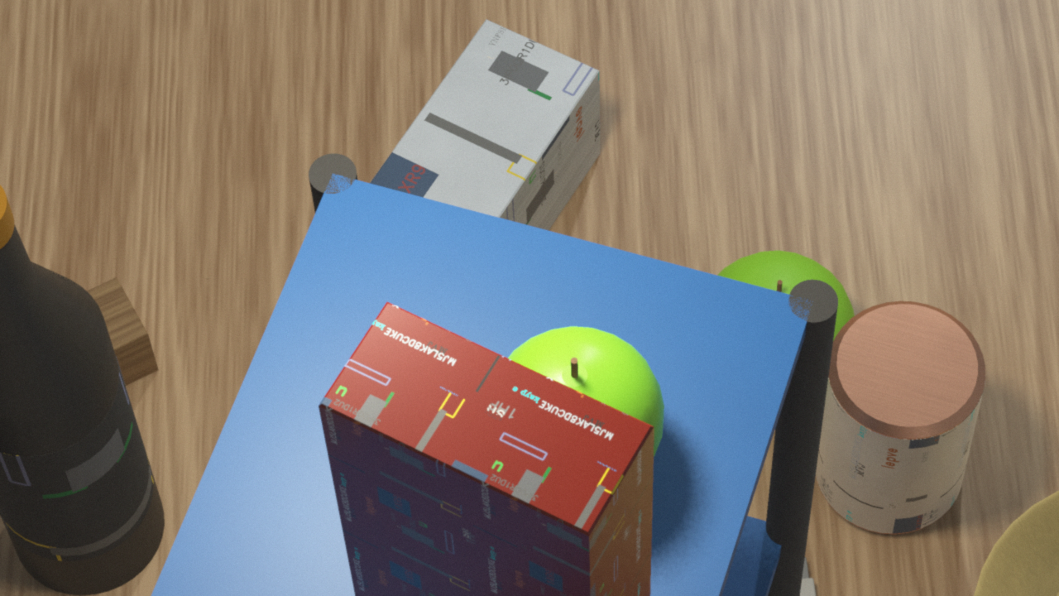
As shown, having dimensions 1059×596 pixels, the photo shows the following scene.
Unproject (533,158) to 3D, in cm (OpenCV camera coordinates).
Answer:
(0.2, -7.0, 143.0)

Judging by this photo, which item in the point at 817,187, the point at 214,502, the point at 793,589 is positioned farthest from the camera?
the point at 817,187

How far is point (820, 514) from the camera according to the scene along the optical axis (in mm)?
1412

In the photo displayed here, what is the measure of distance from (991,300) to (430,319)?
1.711ft

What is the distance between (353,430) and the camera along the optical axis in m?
0.800

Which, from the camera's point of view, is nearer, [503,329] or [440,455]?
[440,455]

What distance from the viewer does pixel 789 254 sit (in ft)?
4.639

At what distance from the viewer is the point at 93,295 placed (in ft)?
4.733

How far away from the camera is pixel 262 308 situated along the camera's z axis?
148.1 centimetres

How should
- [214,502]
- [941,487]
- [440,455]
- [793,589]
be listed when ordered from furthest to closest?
[941,487], [793,589], [214,502], [440,455]

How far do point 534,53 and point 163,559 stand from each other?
32.1 centimetres

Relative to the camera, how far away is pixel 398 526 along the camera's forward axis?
0.842 meters

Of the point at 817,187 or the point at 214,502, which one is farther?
the point at 817,187

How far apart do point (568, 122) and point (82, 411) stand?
322 millimetres

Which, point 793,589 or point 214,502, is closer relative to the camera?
point 214,502

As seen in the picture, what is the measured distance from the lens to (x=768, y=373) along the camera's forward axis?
1.013m

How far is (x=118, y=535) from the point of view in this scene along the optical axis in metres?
1.362

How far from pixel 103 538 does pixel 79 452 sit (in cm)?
8.6

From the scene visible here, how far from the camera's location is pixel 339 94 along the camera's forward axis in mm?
1548

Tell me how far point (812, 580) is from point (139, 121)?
0.451 m

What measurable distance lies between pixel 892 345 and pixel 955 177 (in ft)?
0.672

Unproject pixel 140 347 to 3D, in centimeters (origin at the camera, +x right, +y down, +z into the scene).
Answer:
(-19.8, 2.5, 143.7)

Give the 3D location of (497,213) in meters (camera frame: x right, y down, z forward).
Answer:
(-0.016, -0.042, 1.414)
